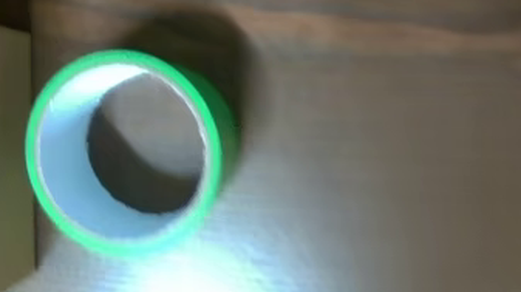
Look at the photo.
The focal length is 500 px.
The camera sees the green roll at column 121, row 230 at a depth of 0.244 m.
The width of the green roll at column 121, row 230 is 0.090 m.
